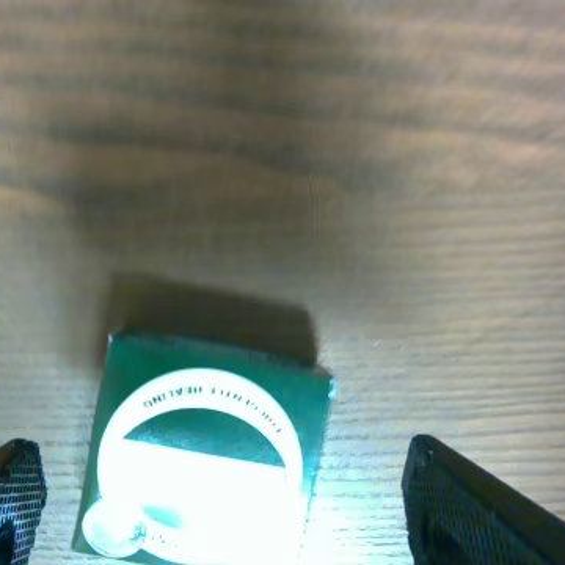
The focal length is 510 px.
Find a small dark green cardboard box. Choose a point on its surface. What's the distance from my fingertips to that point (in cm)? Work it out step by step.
Where the fingertips would meet: at (205, 464), depth ≈ 9.5 cm
Small dark green cardboard box: at (212, 410), depth ≈ 13.8 cm
Ahead = object depth − fingertip depth = 13.8 − 9.5 = 4.3 cm
Right of the fingertips ≈ 0.1 cm
Down from the fingertips ≈ 0.0 cm
Total distance = √(ahead² + right² + down²) = √(4.3² + 0.1² + 0.0²) = 4.3 cm
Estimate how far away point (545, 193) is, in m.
0.164
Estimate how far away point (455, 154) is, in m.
0.163
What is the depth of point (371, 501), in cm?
16.7
